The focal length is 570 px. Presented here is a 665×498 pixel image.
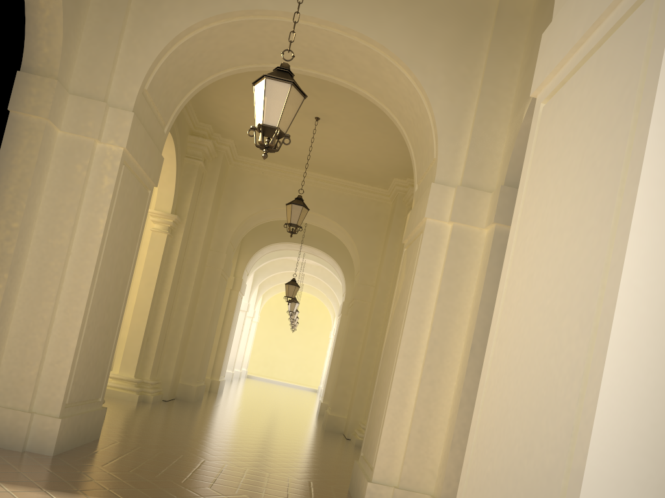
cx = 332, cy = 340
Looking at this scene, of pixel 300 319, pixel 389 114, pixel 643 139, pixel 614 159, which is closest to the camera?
pixel 643 139

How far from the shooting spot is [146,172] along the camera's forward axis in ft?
24.2

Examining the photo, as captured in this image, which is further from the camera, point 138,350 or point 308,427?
point 308,427

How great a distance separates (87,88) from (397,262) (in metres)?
8.90

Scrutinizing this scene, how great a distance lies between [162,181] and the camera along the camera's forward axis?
41.5 ft

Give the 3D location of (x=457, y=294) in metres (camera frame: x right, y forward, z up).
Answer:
(1.45, 6.59, 0.53)

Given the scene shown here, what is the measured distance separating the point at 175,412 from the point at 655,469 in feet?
36.5

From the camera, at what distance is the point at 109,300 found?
7.15 m

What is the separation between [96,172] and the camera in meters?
6.50

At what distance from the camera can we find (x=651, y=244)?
2.16 meters

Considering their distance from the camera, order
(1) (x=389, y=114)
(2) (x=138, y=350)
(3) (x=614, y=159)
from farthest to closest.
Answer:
(2) (x=138, y=350) > (1) (x=389, y=114) > (3) (x=614, y=159)

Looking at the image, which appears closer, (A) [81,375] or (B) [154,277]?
(A) [81,375]

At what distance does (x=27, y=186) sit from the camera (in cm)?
605

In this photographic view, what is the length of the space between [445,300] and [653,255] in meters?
4.43

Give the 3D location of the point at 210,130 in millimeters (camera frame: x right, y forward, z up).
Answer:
(-2883, 13464, 4954)

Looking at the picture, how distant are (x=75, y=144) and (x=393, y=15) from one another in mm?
4003

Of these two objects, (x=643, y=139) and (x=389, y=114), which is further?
(x=389, y=114)

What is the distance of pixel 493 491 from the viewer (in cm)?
292

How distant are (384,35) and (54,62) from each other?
3726mm

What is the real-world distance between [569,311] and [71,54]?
6.26m

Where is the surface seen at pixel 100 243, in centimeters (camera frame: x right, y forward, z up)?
(-264, 647, 109)

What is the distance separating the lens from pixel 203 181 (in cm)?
1395

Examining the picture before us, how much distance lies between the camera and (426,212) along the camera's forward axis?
668 centimetres
